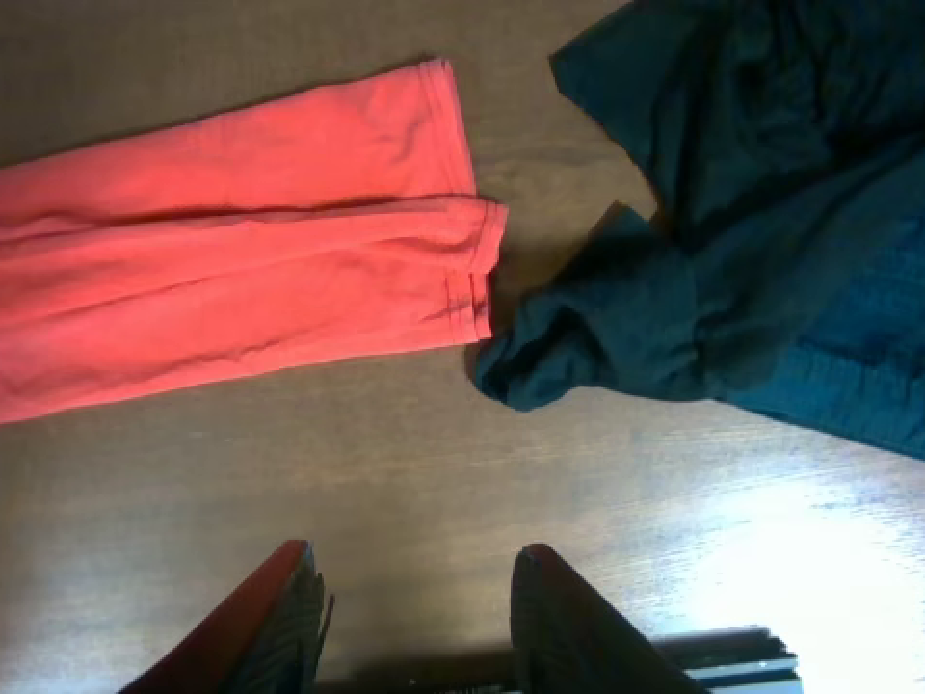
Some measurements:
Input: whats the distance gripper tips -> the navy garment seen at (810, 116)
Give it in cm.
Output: Approximately 37.9 centimetres
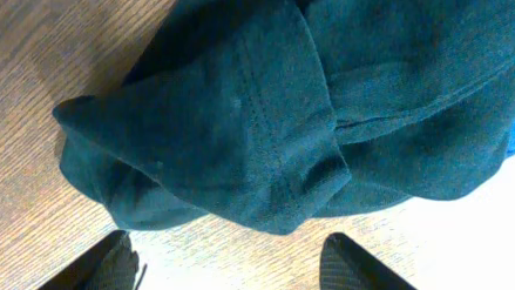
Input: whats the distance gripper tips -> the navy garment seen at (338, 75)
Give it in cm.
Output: Approximately 6.7 centimetres
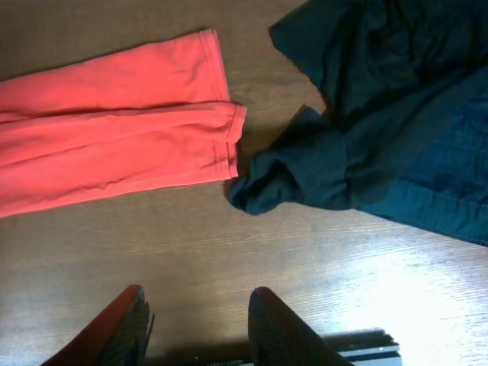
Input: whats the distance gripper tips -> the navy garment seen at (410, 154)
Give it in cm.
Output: Approximately 32.7 centimetres
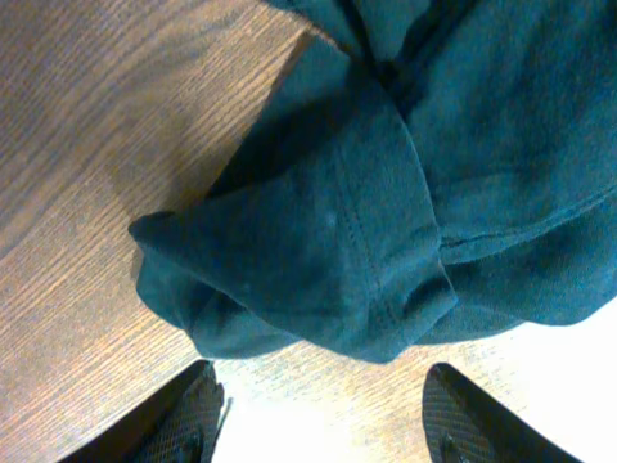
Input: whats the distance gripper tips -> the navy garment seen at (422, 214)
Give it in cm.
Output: Approximately 5.8 centimetres
